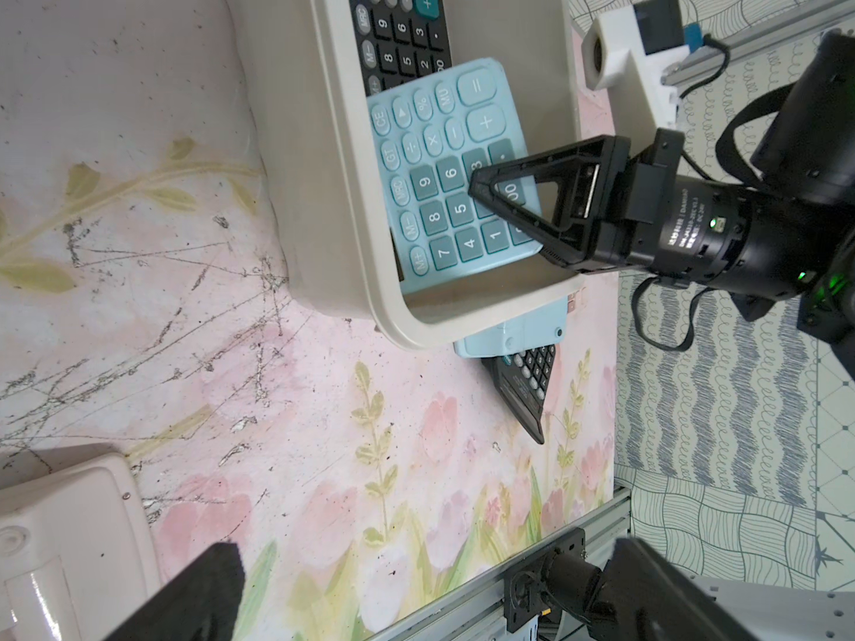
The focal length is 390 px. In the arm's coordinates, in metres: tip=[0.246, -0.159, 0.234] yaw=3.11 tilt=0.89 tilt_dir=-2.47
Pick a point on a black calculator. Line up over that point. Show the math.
Black calculator: pixel (400, 27)
Spot straight below the gripper: (196, 441)
Gap right in the image ≈ 0.112 m
Gap up in the image ≈ 0.282 m
Image right, in the arm's axes = (cos(yaw), sin(yaw)) = (cos(3.11), sin(3.11)) = (-1.000, 0.032)
Image up, in the arm's axes = (-sin(yaw), cos(yaw)) = (-0.032, -1.000)
Move = gap right × image right + gap up × image up = 0.112 × (-1.000, 0.032) + 0.282 × (-0.032, -1.000) = (-0.121, -0.278) m
Target = tip + move = (0.246, -0.159) + (-0.121, -0.278) = (0.125, -0.437) m
Distance to move = √((-0.121)² + (-0.278)²) = 0.303 m
Already lined up (within 0.02 m)? 0.303 ≥ 0.02, so no
